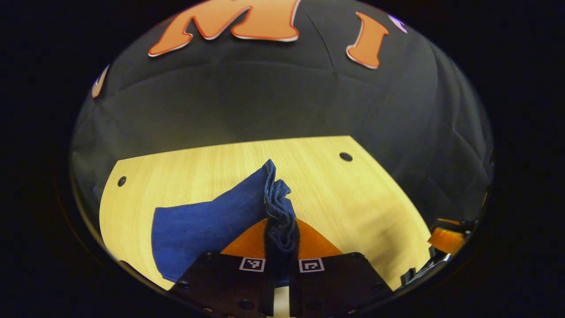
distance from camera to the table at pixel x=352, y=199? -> 30.0 cm
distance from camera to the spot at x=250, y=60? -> 24.0 cm
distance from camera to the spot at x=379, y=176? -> 36.3 cm
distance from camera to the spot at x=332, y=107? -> 42.2 cm
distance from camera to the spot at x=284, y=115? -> 40.6 cm
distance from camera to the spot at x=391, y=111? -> 46.0 cm
